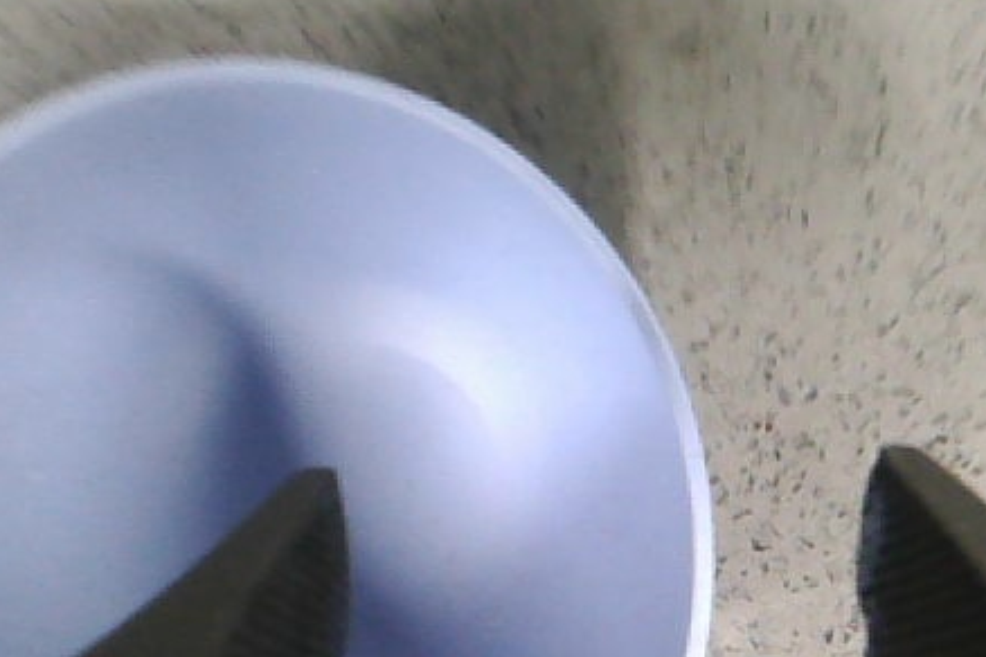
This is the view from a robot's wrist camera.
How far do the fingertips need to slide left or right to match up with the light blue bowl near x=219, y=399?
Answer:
82 mm left
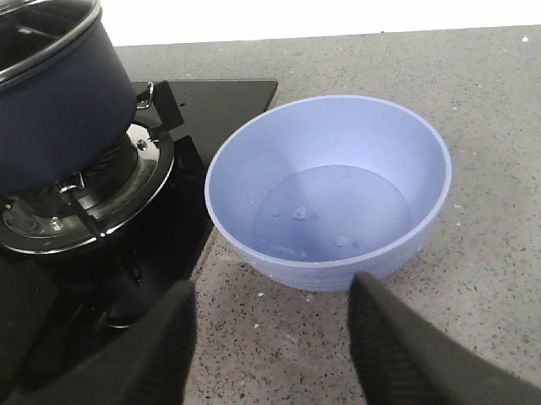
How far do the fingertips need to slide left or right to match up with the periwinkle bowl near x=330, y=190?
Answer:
45 mm right
